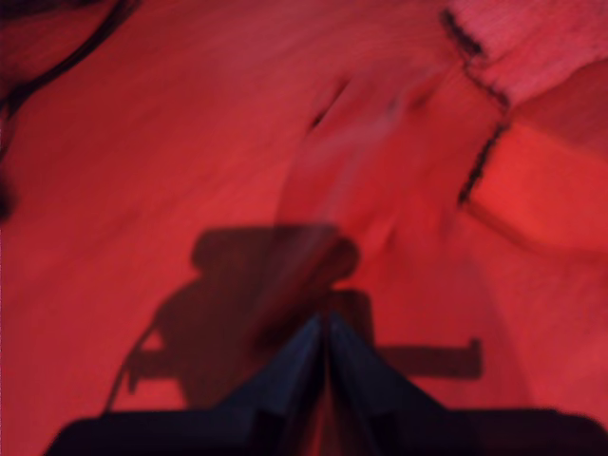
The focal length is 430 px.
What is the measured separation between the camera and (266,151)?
27.3cm

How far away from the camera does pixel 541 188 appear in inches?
10.04

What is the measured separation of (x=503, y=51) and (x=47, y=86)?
11.95 inches

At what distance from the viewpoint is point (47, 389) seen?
0.764 feet

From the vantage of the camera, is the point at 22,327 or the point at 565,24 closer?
the point at 22,327

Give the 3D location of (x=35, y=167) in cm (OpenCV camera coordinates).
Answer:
(-17.3, -4.1, 27.1)

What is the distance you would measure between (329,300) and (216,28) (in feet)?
0.67

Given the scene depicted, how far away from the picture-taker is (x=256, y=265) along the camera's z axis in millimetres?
251

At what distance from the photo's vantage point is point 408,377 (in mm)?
234

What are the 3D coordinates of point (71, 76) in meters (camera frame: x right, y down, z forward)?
(-0.160, -0.105, 0.290)

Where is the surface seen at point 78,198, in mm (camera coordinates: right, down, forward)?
(-142, -22, 265)

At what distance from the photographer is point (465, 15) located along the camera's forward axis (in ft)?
0.98

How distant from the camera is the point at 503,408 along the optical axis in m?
0.23

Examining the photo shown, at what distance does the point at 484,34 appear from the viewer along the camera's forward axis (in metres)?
0.29

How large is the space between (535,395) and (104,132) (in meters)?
0.30

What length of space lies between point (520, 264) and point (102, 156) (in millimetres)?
263

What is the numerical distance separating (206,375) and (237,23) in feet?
0.77

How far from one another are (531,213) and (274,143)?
16.2 centimetres

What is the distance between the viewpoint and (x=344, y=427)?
101 millimetres

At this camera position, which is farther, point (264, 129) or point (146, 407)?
point (264, 129)
